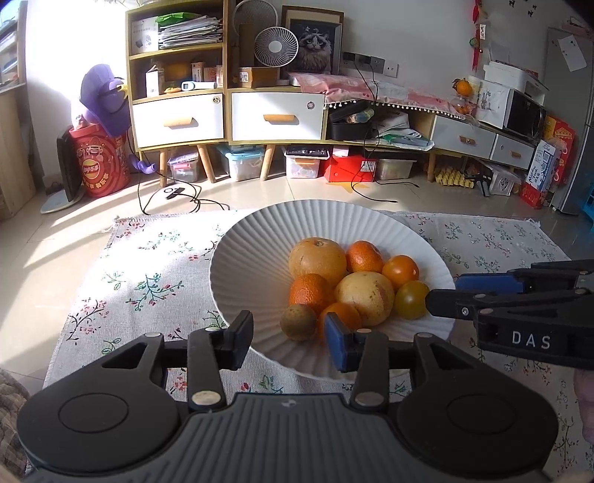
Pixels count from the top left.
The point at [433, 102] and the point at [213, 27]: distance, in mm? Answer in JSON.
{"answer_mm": 977}
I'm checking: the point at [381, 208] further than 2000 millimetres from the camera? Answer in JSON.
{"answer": false}
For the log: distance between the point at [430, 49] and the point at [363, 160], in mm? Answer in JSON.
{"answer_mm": 797}
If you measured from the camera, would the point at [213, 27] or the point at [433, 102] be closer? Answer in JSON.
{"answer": "point at [213, 27]"}
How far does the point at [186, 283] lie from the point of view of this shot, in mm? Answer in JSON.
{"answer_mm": 239}
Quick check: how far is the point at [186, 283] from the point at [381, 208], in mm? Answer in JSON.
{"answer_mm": 927}
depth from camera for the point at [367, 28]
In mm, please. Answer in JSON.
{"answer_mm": 943}
